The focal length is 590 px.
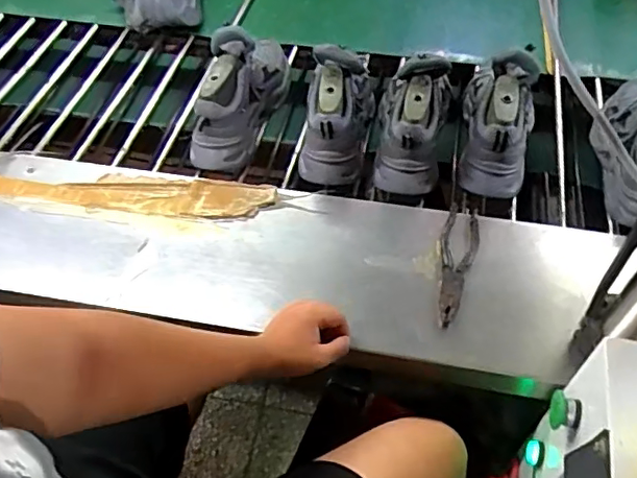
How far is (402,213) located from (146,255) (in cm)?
36.9

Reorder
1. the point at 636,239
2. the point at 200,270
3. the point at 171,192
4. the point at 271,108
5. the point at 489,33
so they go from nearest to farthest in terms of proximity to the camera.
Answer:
1. the point at 636,239
2. the point at 200,270
3. the point at 171,192
4. the point at 271,108
5. the point at 489,33

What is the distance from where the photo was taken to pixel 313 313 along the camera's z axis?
27.26 inches

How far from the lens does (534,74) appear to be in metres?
0.88

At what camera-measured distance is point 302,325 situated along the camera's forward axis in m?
0.68

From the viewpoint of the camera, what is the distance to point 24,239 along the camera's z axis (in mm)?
859

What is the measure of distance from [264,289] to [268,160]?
98.4 centimetres

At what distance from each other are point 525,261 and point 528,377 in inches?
6.64

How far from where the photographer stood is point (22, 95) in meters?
1.80

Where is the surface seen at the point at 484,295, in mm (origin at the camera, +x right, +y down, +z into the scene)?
(215, 74, 760)

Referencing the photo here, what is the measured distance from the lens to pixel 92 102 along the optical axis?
1.68 metres

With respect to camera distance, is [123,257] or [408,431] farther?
[123,257]

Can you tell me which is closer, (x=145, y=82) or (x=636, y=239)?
(x=636, y=239)

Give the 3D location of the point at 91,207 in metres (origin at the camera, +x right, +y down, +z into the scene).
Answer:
(-0.335, -0.047, 0.876)

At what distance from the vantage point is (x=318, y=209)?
86.6 cm

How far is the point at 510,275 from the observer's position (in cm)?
77.8

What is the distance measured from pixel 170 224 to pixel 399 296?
343 mm

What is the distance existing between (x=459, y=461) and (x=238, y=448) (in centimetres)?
84.2

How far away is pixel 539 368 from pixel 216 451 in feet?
3.11

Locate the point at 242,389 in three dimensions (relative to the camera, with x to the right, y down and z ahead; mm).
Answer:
(-189, 374, 1466)

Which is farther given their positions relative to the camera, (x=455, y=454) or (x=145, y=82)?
(x=145, y=82)

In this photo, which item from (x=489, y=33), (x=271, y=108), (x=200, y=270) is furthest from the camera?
(x=489, y=33)

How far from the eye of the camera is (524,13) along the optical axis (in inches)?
48.54
